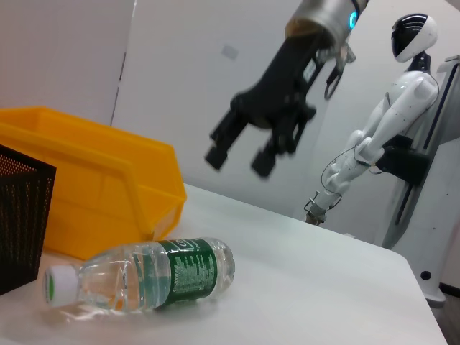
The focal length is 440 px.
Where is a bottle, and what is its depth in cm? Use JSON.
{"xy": [151, 274], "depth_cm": 37.6}
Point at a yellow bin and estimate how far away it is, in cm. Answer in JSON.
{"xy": [118, 194], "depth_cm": 42.5}
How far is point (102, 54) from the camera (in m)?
0.768
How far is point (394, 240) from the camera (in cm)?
205.9
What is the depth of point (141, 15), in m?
0.831
